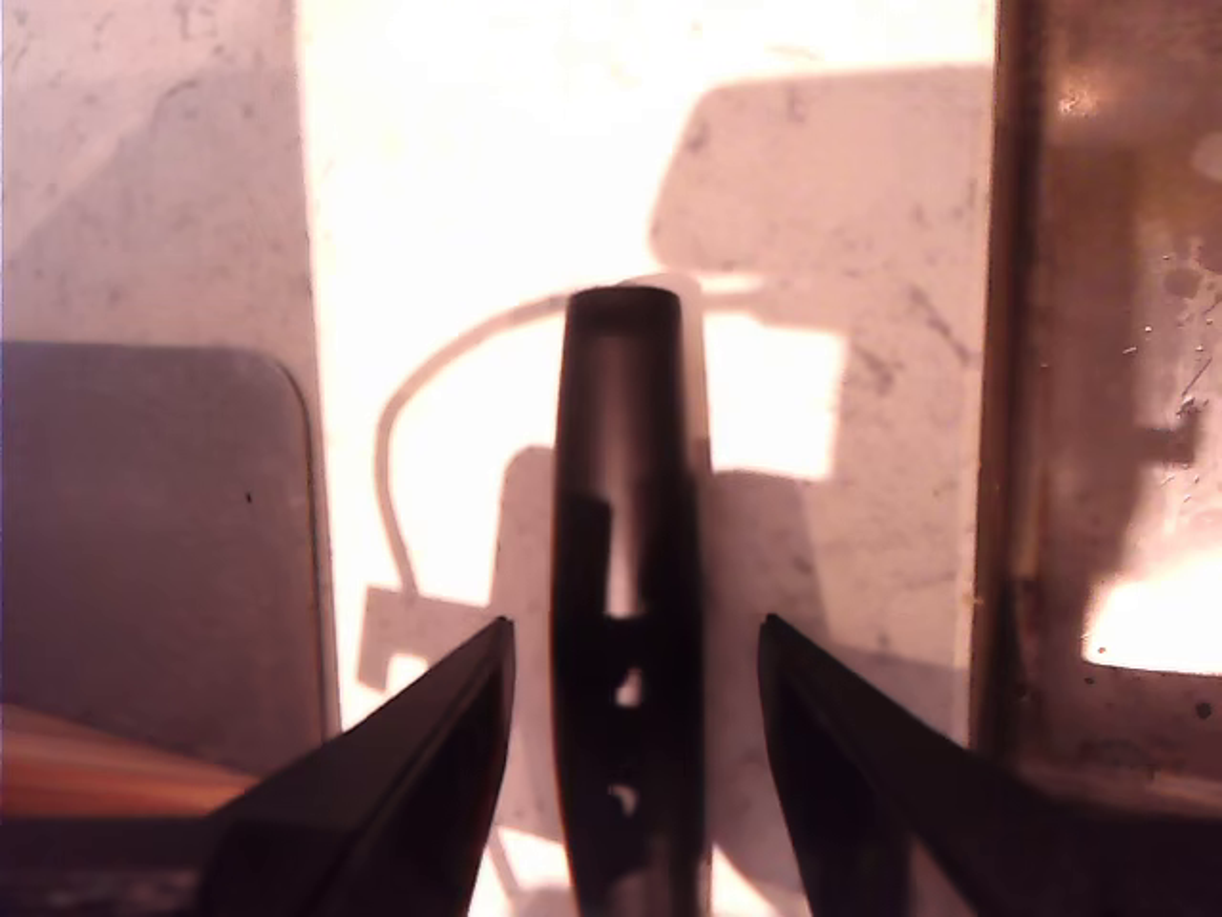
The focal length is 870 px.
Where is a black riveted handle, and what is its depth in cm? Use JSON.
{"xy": [625, 480], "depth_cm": 12.2}
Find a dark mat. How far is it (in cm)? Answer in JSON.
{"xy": [155, 537], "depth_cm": 18.5}
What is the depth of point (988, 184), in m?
0.123
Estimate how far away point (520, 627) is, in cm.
14.8
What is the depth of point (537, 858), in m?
0.144
